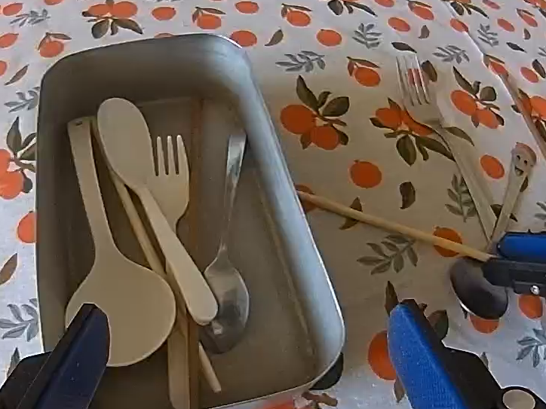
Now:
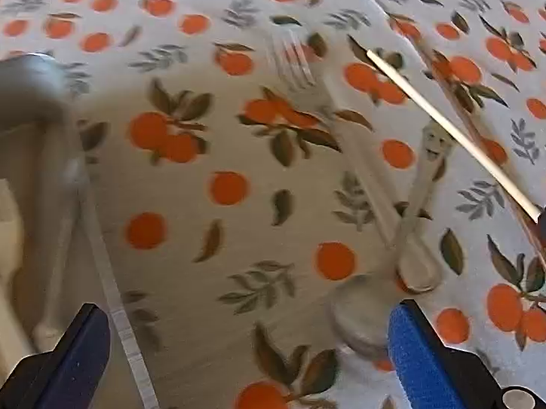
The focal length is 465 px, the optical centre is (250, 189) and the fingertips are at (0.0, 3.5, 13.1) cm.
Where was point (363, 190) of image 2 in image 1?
[468, 190]
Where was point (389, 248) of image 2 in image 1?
[488, 239]
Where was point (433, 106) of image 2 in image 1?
[518, 134]
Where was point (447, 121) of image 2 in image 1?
[529, 147]
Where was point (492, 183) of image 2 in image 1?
out of view
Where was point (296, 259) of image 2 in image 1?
[418, 236]
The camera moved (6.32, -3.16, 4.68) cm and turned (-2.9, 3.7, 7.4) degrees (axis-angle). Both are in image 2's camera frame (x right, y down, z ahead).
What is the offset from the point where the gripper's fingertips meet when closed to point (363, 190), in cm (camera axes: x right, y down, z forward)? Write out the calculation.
Same point in image 1: (468, 190)
Lens distortion: too large to triangulate
Depth by eye ≈ 24.6 cm
Right of the camera = (x − centre x) × depth / focal length = (363 − 250) × 24.6 / 465 = 6.0 cm
Down from the camera = (y − centre y) × depth / focal length = (190 − 189) × 24.6 / 465 = 0.1 cm
From the fingertips = (right, down, depth) − fingertips = (6.0, 0.1, 24.6) − (0.0, 3.5, 13.1) = (6.0, -3.4, 11.5) cm
Between the fingers? no
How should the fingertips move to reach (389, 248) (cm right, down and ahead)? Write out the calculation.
Same point in image 1: (488, 239)
Lens distortion: too large to triangulate
Depth by eye ≈ 23.2 cm
Right of the camera ≈ 7.2 cm
Down from the camera ≈ 3.1 cm
From the fingertips = (right, down, depth) − fingertips = (7.2, 3.1, 23.2) − (0.0, 3.5, 13.1) = (7.2, -0.4, 10.1) cm
Between the fingers? no
